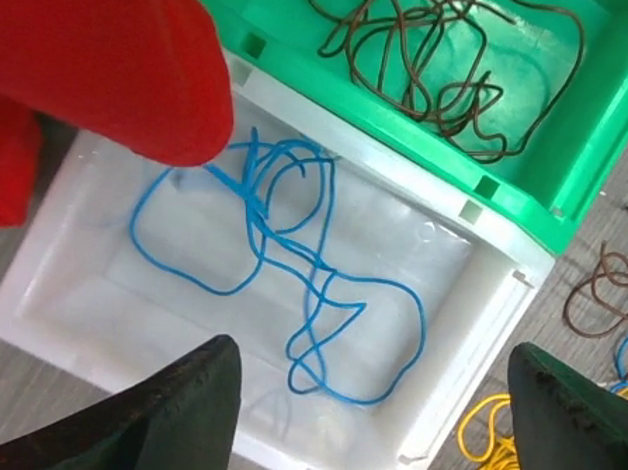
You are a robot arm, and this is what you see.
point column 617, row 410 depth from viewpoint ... 89 millimeters
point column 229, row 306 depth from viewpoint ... 286 millimeters
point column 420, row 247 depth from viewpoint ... 281 millimeters
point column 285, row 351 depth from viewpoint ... 288 millimeters
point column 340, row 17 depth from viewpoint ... 268 millimeters
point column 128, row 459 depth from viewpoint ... 85 millimeters
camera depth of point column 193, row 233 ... 282 millimeters
